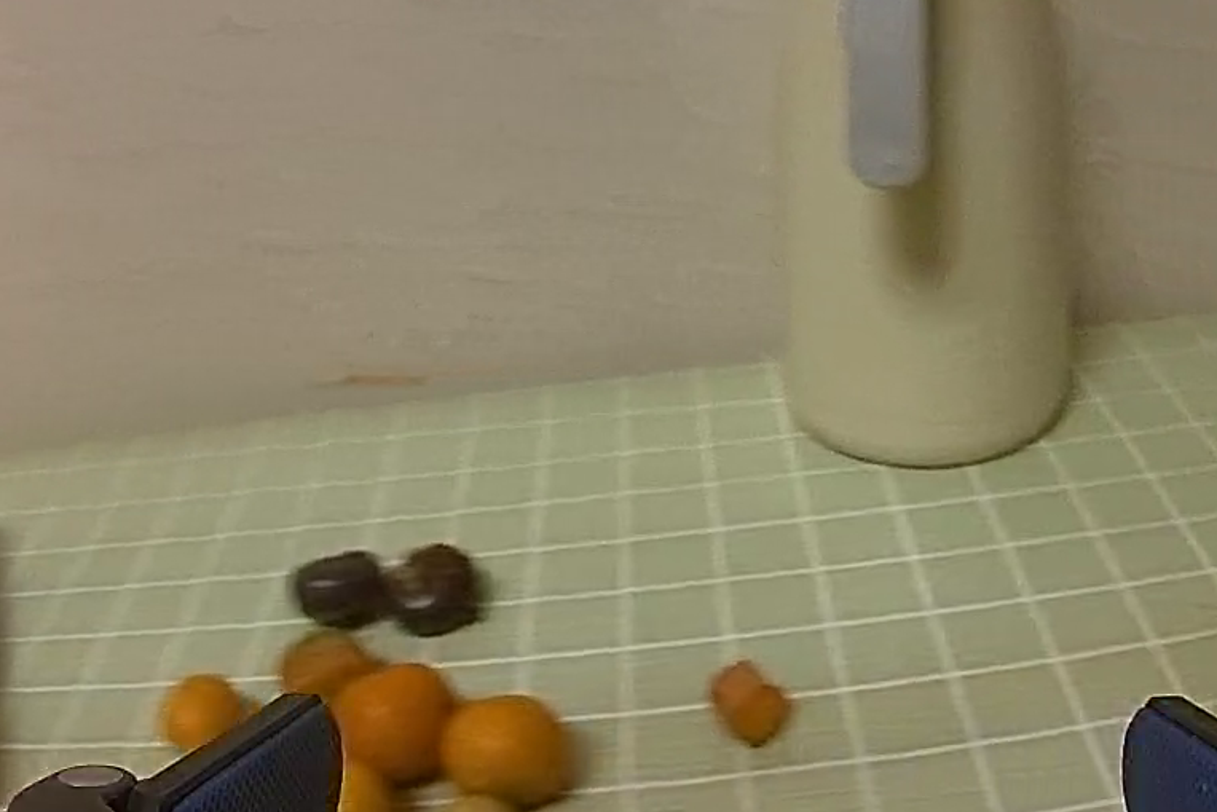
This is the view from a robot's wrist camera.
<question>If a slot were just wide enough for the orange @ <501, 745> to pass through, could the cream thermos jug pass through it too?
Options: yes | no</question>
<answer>no</answer>
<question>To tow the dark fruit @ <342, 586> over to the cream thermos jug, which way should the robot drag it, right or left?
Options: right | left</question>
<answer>right</answer>
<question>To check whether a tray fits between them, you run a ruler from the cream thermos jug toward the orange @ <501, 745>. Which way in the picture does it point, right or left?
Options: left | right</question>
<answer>left</answer>
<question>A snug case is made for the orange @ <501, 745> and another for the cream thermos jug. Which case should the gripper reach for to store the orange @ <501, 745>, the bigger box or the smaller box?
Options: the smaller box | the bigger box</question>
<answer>the smaller box</answer>
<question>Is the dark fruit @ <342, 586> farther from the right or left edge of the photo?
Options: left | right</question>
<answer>right</answer>
